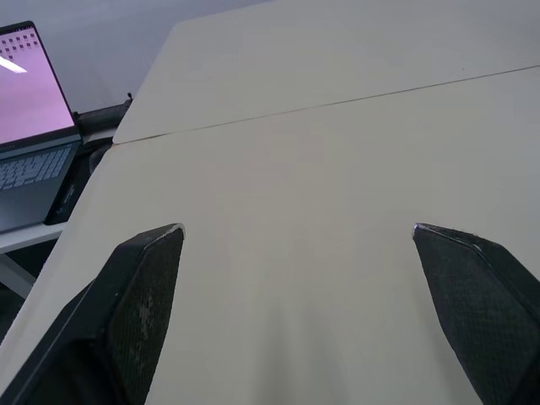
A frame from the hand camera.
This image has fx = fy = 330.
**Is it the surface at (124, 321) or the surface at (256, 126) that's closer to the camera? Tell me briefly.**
The nearer one is the surface at (124, 321).

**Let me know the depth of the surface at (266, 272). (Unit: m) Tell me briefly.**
About 0.184 m from the camera.

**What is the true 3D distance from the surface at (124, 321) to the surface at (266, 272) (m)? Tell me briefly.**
I get 0.126 m.

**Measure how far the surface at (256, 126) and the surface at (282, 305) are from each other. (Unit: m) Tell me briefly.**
Looks like 0.184 m.

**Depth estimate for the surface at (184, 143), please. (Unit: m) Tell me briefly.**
Looks like 0.309 m.

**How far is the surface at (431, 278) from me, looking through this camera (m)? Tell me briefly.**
The camera is 0.090 m from the surface at (431, 278).

